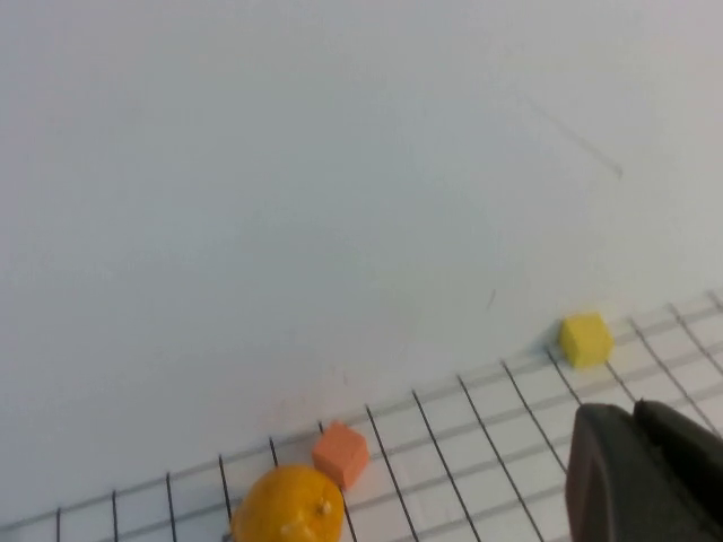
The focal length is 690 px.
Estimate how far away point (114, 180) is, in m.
0.430
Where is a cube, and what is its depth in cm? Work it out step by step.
Position in the image: (339, 448)
Edges: (319, 438), (363, 471)
Apparent size = sqrt((363 - 319)^2 + (471 - 438)^2) = 55 px
Physical size ≈ 5.1 cm
Distance from the camera = focal length * physical size / apparent size = 690 * 5.1 / 55 = 64.0 cm
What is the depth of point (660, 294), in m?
0.726
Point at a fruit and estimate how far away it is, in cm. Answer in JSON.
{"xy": [288, 509], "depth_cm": 53.5}
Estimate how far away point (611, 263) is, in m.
0.665
